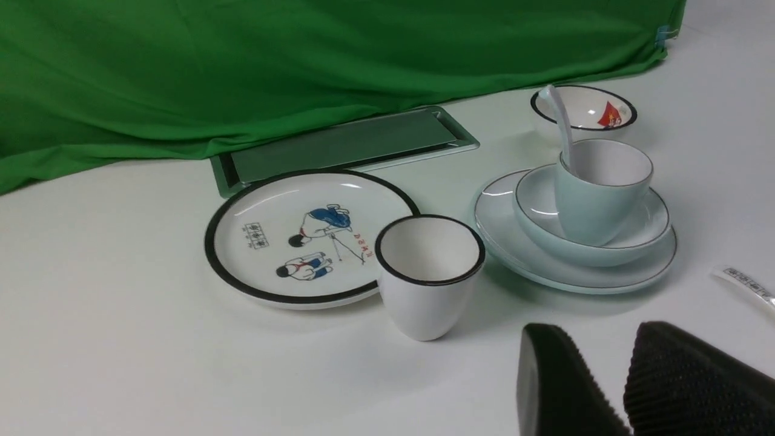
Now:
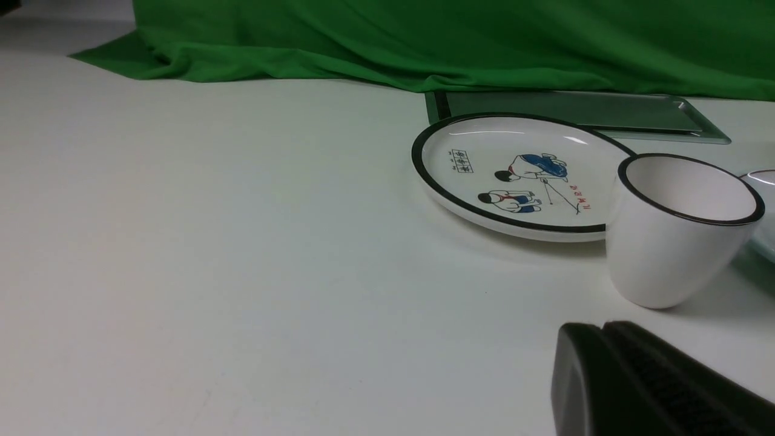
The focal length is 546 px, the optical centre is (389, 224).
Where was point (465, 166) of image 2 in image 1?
[260, 240]
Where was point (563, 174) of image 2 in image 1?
[347, 224]
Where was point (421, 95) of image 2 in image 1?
[207, 161]
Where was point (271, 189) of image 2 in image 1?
[71, 323]
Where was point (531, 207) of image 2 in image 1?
[324, 269]
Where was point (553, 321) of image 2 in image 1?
[356, 381]
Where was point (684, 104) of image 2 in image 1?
[440, 113]
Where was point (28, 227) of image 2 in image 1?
out of view
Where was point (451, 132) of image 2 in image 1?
[237, 212]
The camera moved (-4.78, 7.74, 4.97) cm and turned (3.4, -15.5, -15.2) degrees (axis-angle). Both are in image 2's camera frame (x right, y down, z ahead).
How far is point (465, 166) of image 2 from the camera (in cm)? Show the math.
Same point in image 1: (260, 240)
Lens distortion: small
Corrected for the turn = (260, 240) rotated by (-3.4, 15.5, 15.2) degrees = (404, 257)
Parallax in y = 257 - 166 = 91 px
Pixels from centre = 257 - 224 = 33 px
Depth = (focal length * move down - pixels from centre * move ahead) / parallax = (546 * 7.74 - 33 * 4.97) / 91 = (4226.04 - 164.01) / 91 = 4062.03 / 91 = 44.6 cm
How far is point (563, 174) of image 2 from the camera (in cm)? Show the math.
Same point in image 1: (347, 224)
Lens distortion: small
Corrected for the turn = (347, 224) rotated by (-3.4, 15.5, 15.2) degrees = (492, 265)
Parallax in y = 265 - 174 = 91 px
Pixels from centre = 265 - 224 = 41 px
Depth = (focal length * move down - pixels from centre * move ahead) / parallax = (546 * 7.74 - 41 * 4.97) / 91 = (4226.04 - 203.77) / 91 = 4022.27 / 91 = 44.2 cm
